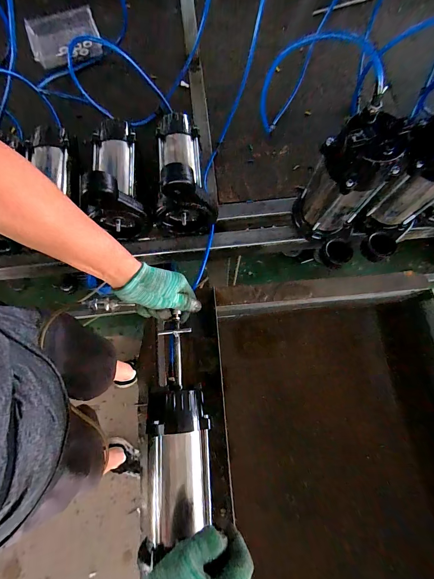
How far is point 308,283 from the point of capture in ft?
1.83

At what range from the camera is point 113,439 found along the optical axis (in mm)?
1166

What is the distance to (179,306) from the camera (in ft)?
1.51

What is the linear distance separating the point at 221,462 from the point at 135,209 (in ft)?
1.51

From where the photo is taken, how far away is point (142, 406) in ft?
1.64

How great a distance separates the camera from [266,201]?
610 mm

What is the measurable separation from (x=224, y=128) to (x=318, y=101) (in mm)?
244

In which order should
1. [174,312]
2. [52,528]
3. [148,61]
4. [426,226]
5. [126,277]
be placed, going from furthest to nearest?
[52,528] > [148,61] > [426,226] > [174,312] > [126,277]

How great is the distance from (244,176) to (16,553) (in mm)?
1569

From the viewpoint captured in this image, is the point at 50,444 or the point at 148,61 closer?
the point at 50,444

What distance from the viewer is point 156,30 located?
2.620ft

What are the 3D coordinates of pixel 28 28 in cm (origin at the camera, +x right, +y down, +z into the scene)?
(-48.2, -66.8, 72.4)

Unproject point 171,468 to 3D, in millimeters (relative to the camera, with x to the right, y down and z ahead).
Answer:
(-65, 254, 402)

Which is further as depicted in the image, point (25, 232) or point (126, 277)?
point (126, 277)

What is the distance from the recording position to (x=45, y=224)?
0.34 metres

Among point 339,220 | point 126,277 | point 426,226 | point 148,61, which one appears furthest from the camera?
point 148,61

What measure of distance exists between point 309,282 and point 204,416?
1.043ft

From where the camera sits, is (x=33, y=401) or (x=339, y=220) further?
(x=339, y=220)

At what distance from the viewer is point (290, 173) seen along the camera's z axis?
0.63m

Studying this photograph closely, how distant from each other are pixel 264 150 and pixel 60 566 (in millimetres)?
1633

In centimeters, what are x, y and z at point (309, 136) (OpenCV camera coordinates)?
(21.4, -35.3, 65.2)

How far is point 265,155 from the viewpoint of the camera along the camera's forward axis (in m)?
0.65

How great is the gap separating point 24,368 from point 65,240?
7.17 inches
